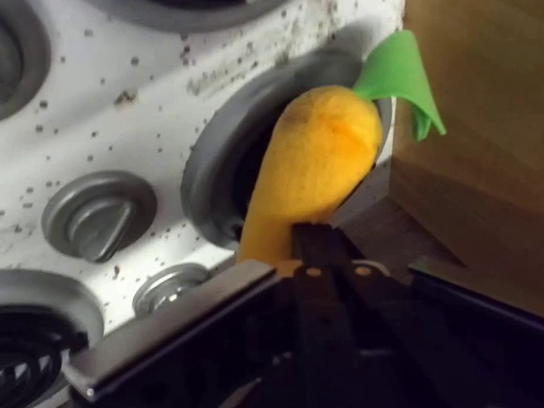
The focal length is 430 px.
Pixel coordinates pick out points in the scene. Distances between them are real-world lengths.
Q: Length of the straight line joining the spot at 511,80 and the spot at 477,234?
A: 120 millimeters
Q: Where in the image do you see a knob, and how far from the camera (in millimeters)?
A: 101,218, 190 millimeters
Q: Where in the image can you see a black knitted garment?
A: No black knitted garment visible
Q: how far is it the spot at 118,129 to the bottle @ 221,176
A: No bottle in view
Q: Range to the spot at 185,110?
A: 188 millimeters
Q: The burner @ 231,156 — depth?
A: 211 millimeters
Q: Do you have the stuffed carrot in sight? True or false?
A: True
